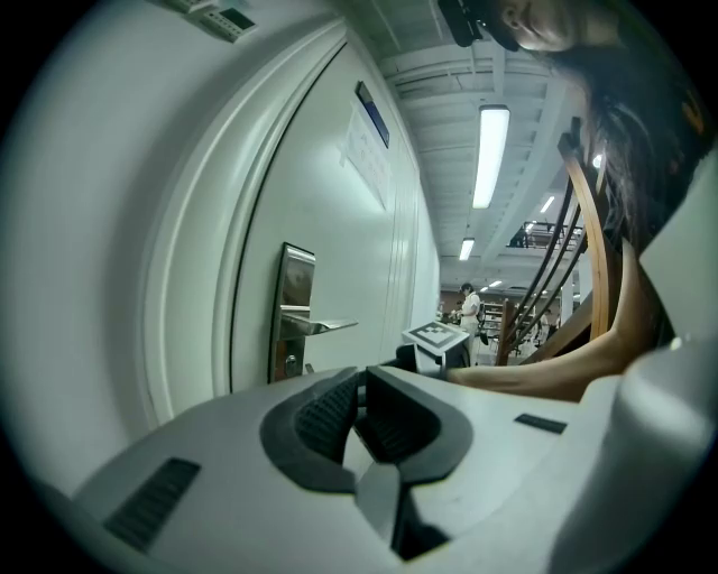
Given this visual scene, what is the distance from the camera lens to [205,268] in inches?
6.01

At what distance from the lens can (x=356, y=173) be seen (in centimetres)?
43.3

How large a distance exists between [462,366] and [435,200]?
2.402 metres

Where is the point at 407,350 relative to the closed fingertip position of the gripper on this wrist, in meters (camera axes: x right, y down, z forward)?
(0.046, 0.019, 0.070)

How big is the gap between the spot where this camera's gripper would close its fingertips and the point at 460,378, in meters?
0.122

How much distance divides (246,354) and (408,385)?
9.49 inches

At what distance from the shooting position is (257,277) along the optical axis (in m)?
0.227

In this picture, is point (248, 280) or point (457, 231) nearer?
point (248, 280)

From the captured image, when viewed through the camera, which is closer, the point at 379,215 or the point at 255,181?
the point at 255,181

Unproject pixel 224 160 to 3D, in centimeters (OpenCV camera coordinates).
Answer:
(-16.3, -15.2, 14.4)

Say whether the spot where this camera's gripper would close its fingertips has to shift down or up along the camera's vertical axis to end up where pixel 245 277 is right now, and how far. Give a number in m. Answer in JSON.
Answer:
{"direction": "up", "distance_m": 0.065}

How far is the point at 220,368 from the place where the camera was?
0.577 feet

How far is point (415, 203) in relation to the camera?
107.3 centimetres

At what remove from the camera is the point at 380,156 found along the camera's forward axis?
0.570m

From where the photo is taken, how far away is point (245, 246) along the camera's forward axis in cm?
20.6

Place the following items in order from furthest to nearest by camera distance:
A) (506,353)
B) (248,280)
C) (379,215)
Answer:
(506,353) → (379,215) → (248,280)

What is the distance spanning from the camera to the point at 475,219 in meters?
2.189

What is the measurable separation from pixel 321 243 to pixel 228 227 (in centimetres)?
18.7

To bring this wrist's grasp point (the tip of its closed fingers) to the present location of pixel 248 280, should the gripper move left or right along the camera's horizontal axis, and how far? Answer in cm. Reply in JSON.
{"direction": "left", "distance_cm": 16.6}

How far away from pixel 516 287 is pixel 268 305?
5.507m

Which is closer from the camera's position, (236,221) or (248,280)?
(236,221)

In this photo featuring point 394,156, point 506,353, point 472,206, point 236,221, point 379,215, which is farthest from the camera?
point 506,353

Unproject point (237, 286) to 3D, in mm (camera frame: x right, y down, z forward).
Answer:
(-167, 1, 201)

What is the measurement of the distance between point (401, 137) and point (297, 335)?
1.146m

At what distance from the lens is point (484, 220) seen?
2.152 m

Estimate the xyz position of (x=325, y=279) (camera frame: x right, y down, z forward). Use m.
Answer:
(-0.074, -0.014, 0.364)

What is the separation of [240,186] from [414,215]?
1.071 m
